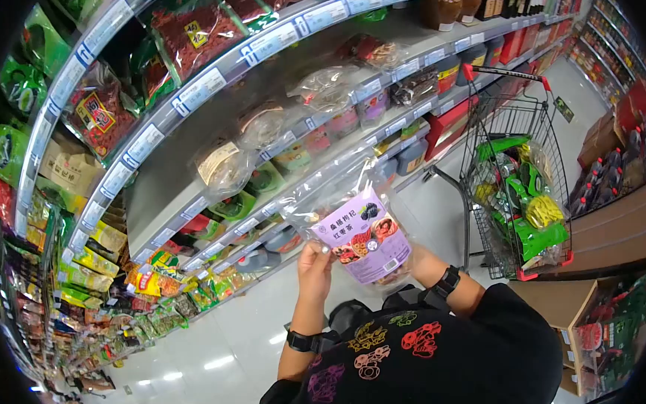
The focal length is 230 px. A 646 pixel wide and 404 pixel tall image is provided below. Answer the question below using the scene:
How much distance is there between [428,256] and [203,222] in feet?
2.11

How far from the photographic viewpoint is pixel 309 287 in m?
0.35

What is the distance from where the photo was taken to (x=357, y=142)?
759mm

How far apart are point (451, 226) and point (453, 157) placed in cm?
46.5

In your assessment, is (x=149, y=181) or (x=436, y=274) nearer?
(x=436, y=274)

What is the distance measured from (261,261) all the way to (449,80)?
4.073ft

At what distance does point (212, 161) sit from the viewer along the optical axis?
0.46 m

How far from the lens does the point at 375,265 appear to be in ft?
1.10

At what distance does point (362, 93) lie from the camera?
524mm

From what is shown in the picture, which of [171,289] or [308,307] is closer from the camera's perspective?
[308,307]

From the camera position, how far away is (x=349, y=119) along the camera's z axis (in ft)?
2.32

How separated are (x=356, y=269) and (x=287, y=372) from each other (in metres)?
0.24

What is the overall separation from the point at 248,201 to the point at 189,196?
238 mm

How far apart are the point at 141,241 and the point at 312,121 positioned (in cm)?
62.9

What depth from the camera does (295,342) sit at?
35.3 centimetres

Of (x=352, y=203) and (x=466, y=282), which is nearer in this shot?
(x=352, y=203)

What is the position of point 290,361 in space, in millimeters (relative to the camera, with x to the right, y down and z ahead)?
(-62, 293, 347)

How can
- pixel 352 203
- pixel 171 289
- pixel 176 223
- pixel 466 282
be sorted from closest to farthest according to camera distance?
pixel 352 203 < pixel 466 282 < pixel 176 223 < pixel 171 289

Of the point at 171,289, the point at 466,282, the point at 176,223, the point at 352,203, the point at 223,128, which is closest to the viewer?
the point at 352,203

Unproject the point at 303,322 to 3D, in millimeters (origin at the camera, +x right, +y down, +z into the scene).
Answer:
(-34, 207, 355)

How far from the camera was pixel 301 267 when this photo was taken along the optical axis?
0.36 meters

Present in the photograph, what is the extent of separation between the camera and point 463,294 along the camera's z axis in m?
0.35

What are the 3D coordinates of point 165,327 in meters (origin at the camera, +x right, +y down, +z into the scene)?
(-1.374, 1.101, 1.424)
